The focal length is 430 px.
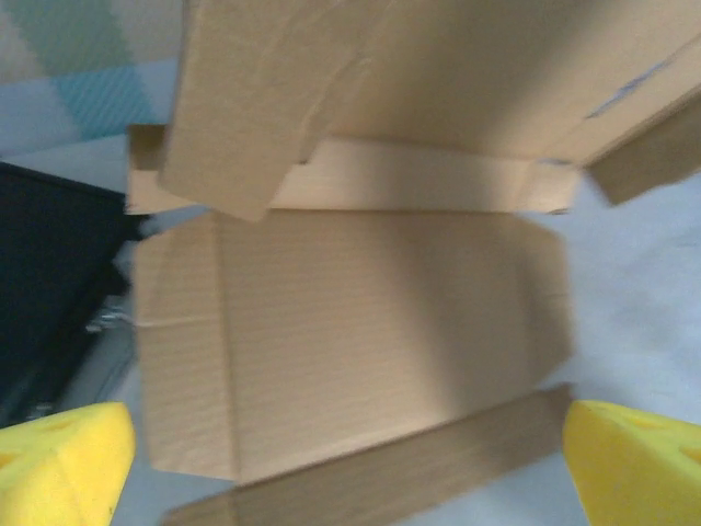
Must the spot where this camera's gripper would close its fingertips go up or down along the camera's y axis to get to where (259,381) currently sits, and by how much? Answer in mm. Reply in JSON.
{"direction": "down", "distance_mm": 34}

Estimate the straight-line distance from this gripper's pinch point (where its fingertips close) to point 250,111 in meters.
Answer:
0.121

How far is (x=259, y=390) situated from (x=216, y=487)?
5.02 inches

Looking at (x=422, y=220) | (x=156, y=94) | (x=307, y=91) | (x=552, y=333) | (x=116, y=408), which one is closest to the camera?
(x=116, y=408)

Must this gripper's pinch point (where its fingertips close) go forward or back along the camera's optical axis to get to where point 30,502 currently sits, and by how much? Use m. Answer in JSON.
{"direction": "back", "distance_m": 0.028}

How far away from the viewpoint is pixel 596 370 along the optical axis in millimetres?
391

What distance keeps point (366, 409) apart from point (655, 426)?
0.737 feet

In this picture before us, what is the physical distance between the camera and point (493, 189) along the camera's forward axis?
14.08 inches

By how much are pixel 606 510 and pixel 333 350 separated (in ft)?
0.682

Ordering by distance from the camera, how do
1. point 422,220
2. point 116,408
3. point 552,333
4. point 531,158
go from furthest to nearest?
point 552,333, point 531,158, point 422,220, point 116,408

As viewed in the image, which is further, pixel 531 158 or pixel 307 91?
pixel 531 158

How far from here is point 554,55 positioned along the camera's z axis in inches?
9.81

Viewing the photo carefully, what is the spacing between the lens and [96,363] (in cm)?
36.5

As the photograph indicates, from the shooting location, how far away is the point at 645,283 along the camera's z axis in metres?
0.445

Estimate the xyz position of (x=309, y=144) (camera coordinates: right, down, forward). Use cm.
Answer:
(-1.4, -4.9, 17.5)

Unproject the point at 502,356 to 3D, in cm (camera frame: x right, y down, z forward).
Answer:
(13.3, 7.8, 36.1)

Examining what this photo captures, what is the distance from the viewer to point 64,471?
0.072 meters

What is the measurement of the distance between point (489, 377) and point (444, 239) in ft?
0.387

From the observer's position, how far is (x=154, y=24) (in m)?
0.433

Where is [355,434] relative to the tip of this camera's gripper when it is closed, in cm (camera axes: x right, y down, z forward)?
(0.6, 7.6, 18.7)

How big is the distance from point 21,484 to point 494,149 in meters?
0.340

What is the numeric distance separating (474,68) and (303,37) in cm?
14.1

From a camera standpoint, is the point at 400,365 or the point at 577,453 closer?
the point at 577,453

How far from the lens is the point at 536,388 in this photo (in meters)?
0.376

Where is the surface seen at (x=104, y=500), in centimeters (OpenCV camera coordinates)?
(-4.7, 4.7, 8.4)

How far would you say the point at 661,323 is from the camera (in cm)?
42.1

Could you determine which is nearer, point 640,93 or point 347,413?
point 347,413
